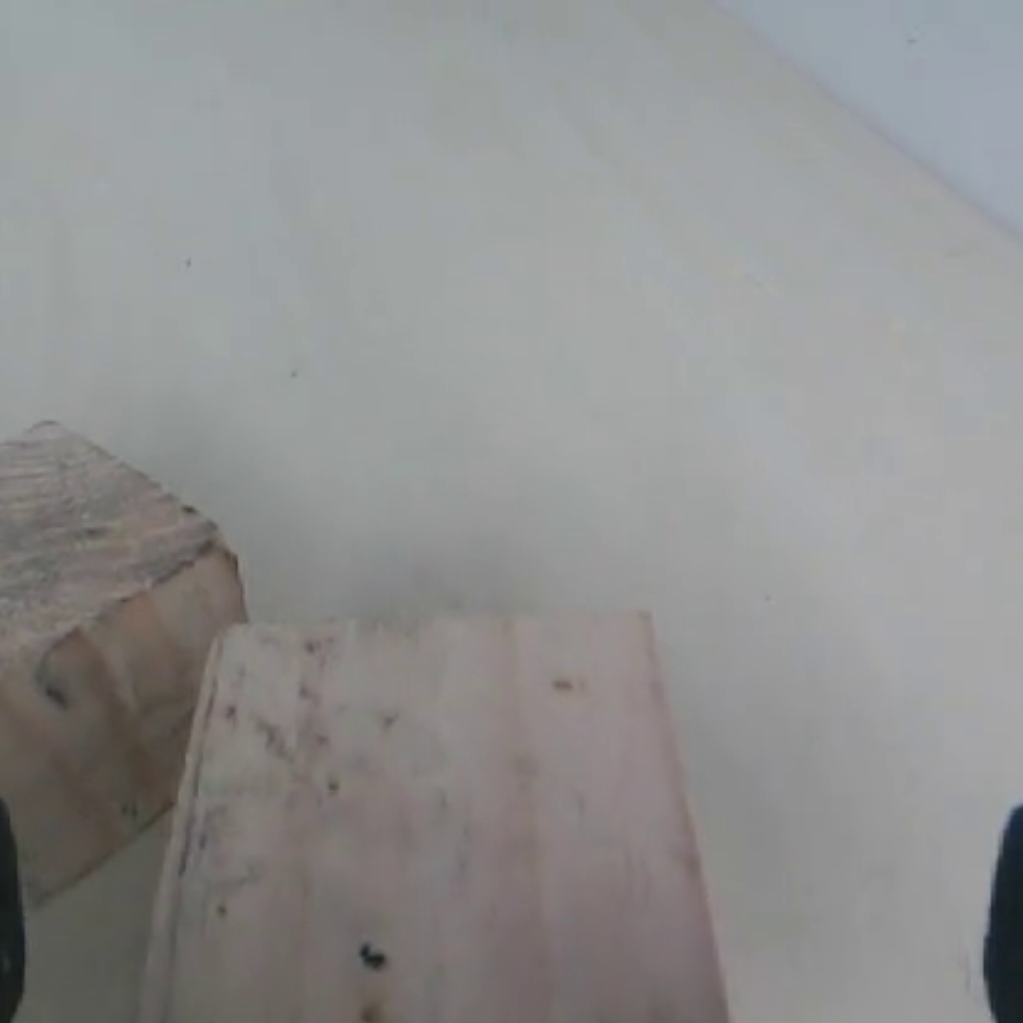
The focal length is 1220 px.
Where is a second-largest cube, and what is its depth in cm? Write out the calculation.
Location: (437, 845)
Opposite edges: (157, 900), (707, 900)
Apparent span = 707 - 157 = 550 px
True span ≈ 5.9 cm
Depth = focal length × true span / apparent span = 1220 × 5.9 / 550 = 13.1 cm
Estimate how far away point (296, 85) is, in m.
0.466
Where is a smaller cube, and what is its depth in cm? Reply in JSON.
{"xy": [16, 622], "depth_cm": 17.9}
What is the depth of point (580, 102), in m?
0.456
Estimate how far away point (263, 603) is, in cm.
25.4
